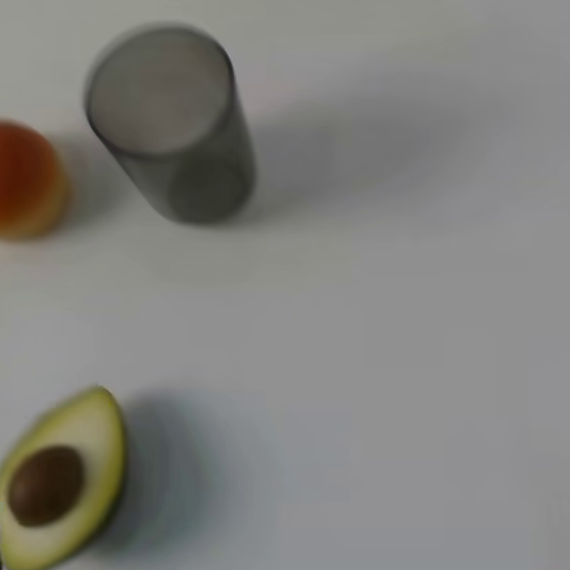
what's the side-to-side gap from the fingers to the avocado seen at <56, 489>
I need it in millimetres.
The left-right offset of the avocado seen at <56, 489> with respect to the end effector is 102 mm to the left.
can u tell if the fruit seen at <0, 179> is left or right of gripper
To center on the fruit seen at <0, 179>, the arm must translate left.
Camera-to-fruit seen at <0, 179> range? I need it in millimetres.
The fruit seen at <0, 179> sits 400 mm from the camera.
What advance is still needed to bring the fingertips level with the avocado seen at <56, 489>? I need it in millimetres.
For the fingertips to be even with the avocado seen at <56, 489>, the arm must advance 201 mm.
